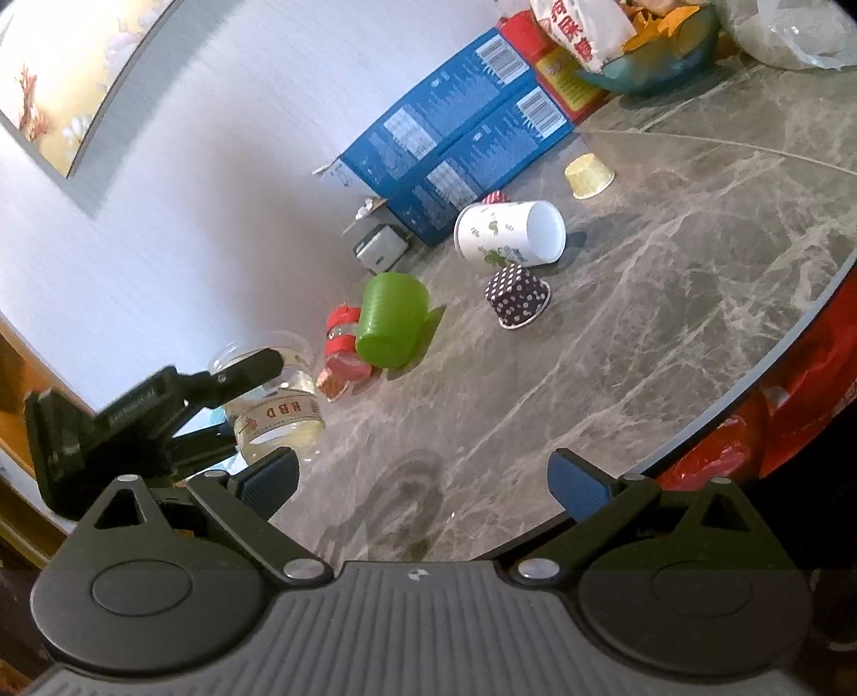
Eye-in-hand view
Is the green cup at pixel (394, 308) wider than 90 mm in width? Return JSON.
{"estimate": false}
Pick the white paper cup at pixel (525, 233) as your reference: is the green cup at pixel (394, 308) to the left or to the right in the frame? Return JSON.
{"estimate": "left"}
